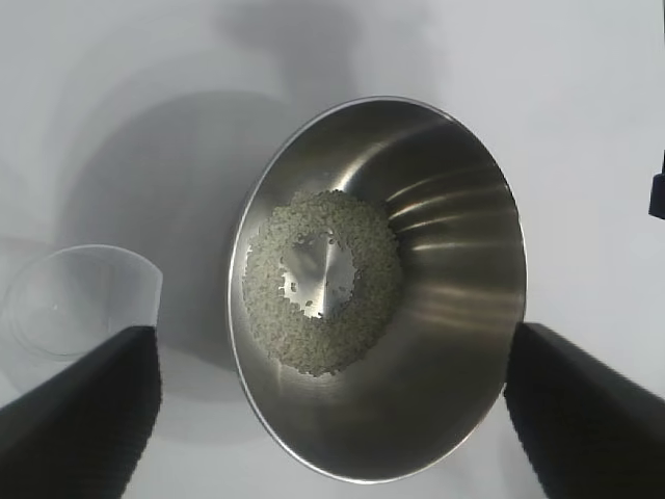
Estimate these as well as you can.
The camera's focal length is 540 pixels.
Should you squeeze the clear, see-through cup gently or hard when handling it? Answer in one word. Gently
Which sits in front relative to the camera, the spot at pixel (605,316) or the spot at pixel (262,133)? spot at pixel (262,133)
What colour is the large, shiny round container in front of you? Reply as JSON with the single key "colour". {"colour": "silver"}
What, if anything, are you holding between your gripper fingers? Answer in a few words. Nothing, the gripper is empty
